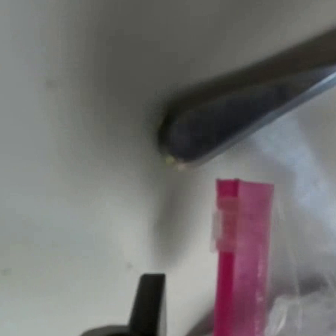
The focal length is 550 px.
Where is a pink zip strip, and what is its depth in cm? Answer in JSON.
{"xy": [242, 282], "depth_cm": 14.6}
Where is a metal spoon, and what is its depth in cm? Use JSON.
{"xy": [280, 90], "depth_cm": 15.3}
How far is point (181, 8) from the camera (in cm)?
13.4
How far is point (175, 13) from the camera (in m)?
0.13
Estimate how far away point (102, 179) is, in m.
0.15
